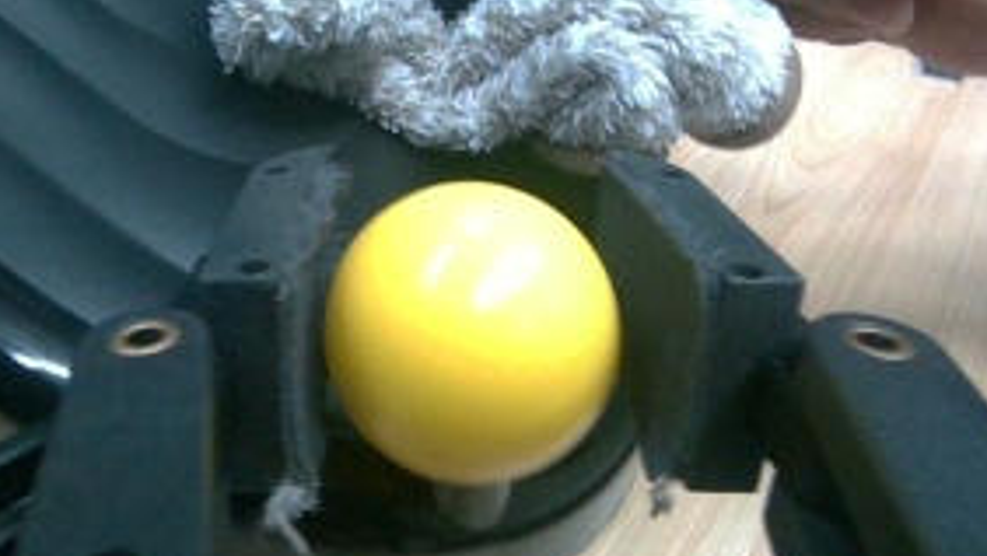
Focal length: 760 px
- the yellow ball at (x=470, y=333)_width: 0.031 meters
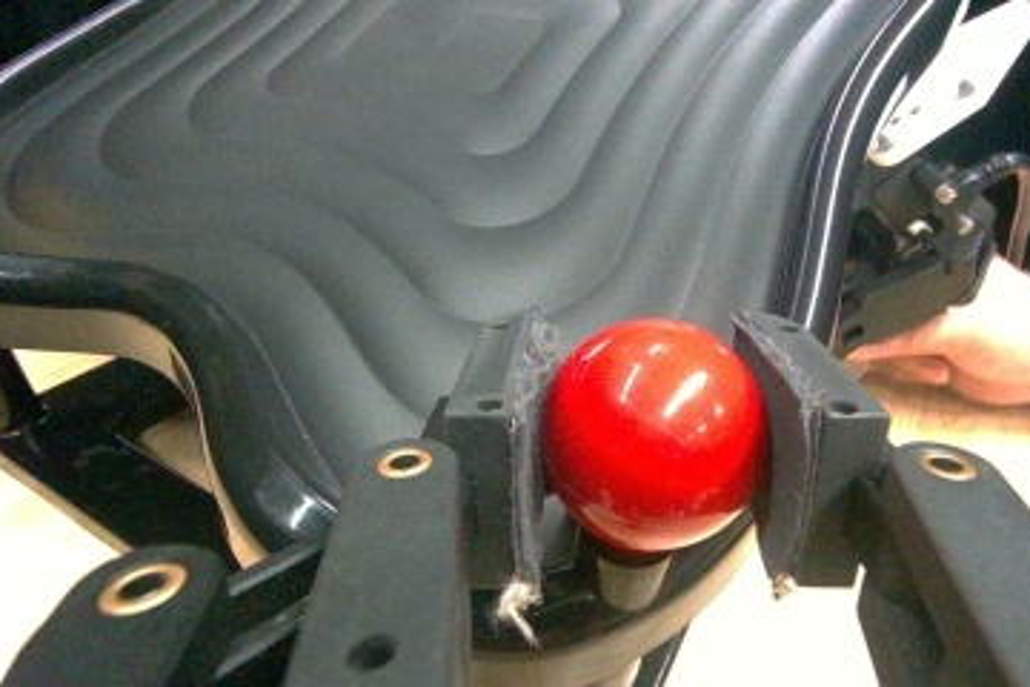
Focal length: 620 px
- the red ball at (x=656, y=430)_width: 0.029 meters
